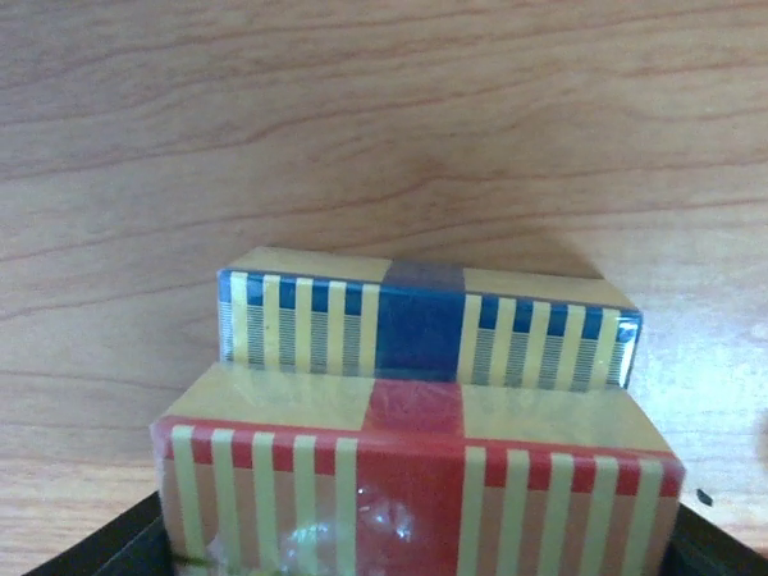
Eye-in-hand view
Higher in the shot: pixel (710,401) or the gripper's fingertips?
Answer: pixel (710,401)
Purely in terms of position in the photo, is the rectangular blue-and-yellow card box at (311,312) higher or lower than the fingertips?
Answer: higher
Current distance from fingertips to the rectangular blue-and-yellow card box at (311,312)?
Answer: 4.1cm
